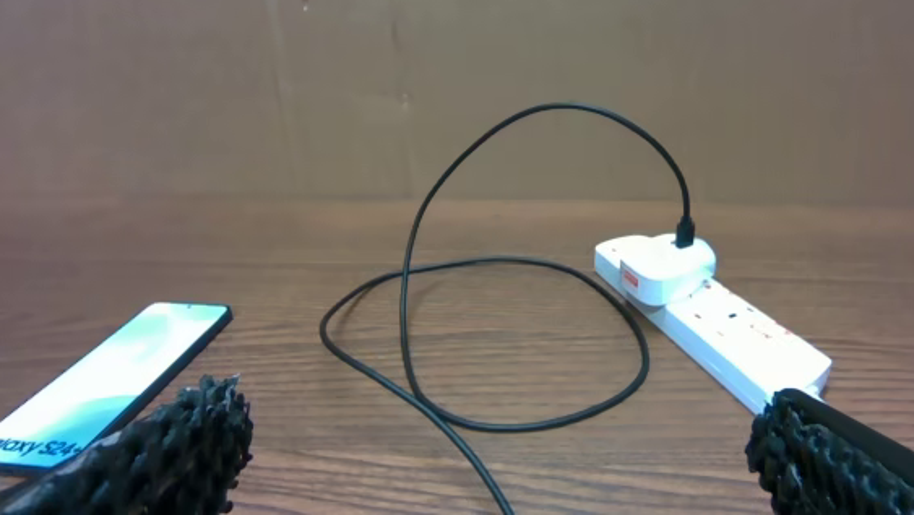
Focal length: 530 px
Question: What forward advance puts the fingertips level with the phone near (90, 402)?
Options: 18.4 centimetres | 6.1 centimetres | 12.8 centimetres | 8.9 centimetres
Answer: 18.4 centimetres

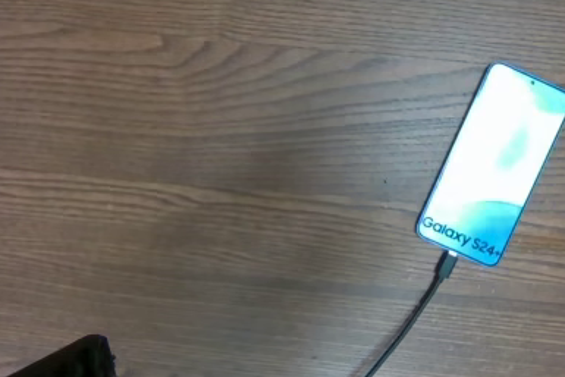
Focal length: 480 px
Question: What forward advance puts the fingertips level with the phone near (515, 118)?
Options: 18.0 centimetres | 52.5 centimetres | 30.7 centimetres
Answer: 30.7 centimetres

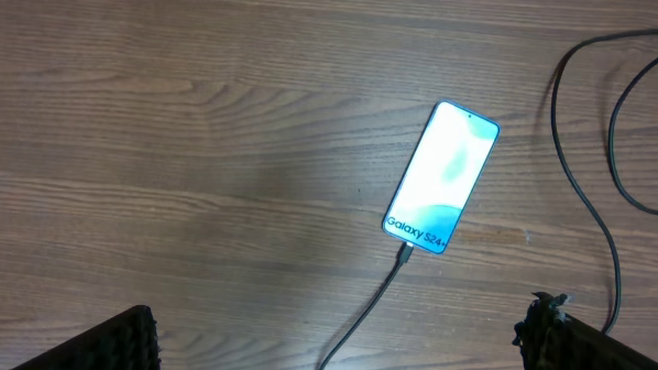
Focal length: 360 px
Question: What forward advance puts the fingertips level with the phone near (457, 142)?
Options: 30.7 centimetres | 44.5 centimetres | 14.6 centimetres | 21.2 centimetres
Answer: 30.7 centimetres

